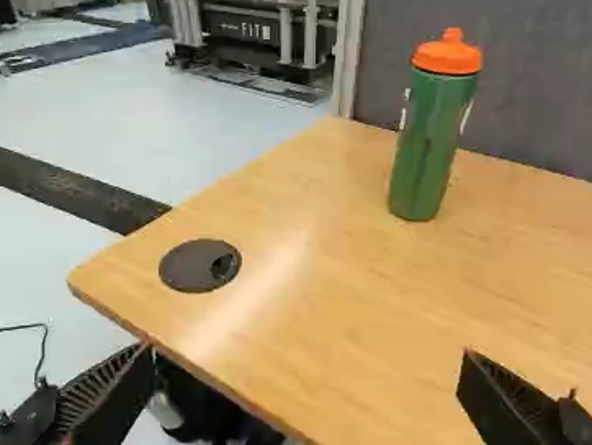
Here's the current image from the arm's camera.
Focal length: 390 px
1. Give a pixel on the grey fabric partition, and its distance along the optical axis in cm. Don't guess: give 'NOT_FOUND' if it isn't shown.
x=586, y=23, 58.1 centimeters
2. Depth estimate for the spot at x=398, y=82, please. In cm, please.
77.1 centimeters.
